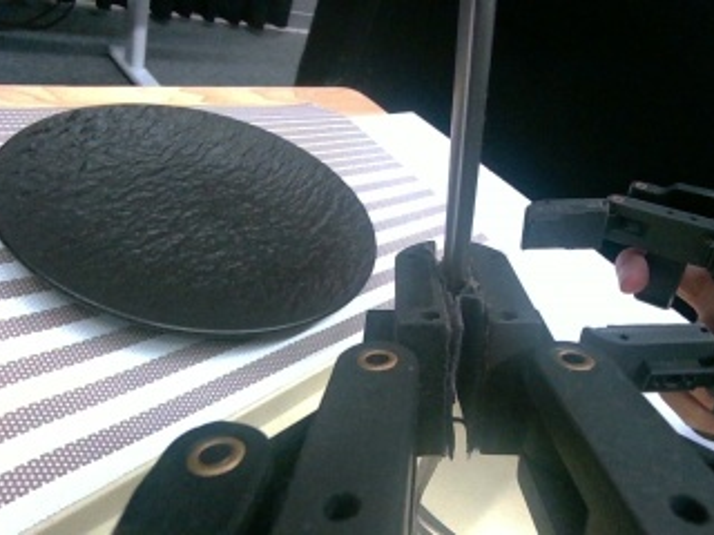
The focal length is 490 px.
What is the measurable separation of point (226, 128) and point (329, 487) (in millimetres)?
352

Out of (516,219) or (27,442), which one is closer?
(27,442)

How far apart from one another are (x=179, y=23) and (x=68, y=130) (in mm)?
2165

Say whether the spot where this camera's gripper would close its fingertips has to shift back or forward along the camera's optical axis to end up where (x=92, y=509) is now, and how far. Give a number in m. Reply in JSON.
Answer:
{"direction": "forward", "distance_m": 0.060}

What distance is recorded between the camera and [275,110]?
48.2 centimetres

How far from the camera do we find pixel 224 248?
0.952 feet

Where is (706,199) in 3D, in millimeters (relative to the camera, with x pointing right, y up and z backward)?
(162, 32, -210)

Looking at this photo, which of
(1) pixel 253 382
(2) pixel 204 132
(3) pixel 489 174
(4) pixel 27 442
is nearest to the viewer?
(4) pixel 27 442

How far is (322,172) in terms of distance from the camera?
36.7 cm

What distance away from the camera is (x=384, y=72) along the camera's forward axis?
1.315 metres

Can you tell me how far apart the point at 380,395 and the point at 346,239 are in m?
0.263

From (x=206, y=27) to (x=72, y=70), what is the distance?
798 millimetres

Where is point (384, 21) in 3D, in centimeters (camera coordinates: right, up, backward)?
(7.5, 64.8, -126.9)

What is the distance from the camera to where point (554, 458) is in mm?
65

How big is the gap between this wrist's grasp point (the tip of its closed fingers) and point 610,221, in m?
0.150

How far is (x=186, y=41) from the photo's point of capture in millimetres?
2035

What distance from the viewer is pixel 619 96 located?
0.964 metres

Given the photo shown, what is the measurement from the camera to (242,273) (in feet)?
0.918

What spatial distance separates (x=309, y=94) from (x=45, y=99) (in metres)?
0.268

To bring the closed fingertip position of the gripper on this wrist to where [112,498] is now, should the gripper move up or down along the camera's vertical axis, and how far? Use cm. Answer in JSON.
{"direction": "down", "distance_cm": 7.3}

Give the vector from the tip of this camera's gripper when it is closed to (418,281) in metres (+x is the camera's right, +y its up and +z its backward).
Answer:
(-0.008, 0.005, 0.020)

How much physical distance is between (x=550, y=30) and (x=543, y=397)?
115.7cm

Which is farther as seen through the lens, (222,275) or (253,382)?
(222,275)

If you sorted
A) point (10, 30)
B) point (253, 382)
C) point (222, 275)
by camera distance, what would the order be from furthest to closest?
point (10, 30) > point (222, 275) > point (253, 382)

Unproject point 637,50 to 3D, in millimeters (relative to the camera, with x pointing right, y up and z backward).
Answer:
(563, 439, -922)

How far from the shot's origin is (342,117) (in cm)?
51.2

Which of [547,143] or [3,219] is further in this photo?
[547,143]
